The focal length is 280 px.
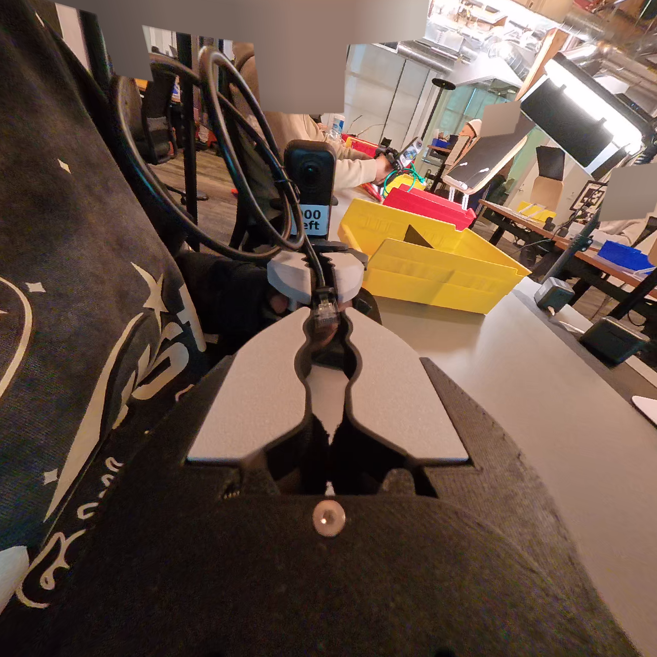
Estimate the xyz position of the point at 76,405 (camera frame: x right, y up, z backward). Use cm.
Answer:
(-12.8, -3.9, -14.0)

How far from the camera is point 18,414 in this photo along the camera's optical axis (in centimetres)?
11.7

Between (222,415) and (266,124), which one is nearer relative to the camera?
(222,415)

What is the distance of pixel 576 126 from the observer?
2.110ft

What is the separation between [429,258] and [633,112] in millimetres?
617

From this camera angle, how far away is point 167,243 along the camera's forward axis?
30.6 cm

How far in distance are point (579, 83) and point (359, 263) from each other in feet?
2.809

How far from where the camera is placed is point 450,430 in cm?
7.0

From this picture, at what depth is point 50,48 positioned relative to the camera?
0.172 m

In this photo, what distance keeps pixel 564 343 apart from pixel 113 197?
0.711 meters

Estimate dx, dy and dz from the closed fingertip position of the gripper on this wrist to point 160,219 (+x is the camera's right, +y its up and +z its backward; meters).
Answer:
(-0.172, 0.103, -0.139)

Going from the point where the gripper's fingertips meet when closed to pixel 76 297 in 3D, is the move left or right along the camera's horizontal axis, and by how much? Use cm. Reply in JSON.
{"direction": "left", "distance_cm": 14.0}

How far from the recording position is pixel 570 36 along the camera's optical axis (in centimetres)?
376.5

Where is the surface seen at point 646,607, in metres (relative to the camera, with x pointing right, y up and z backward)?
(0.231, -0.203, -0.201)

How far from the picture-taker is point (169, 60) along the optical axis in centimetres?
12.5

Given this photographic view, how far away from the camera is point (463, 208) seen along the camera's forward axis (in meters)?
1.114

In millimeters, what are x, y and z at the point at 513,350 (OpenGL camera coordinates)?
(306, -36, -455)

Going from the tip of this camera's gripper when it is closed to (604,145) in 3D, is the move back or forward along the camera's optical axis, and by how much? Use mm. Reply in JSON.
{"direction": "forward", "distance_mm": 477}

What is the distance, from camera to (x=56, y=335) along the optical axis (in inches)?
5.46

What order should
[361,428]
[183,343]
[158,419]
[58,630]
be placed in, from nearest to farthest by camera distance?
[58,630]
[361,428]
[158,419]
[183,343]

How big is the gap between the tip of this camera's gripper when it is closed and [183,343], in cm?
17.4

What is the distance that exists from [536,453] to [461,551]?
32.8 centimetres

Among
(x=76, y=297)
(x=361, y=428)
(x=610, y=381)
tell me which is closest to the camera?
(x=361, y=428)

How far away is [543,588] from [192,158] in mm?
866

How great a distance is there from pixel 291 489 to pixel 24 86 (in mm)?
294

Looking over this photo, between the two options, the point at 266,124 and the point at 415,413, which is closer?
the point at 415,413
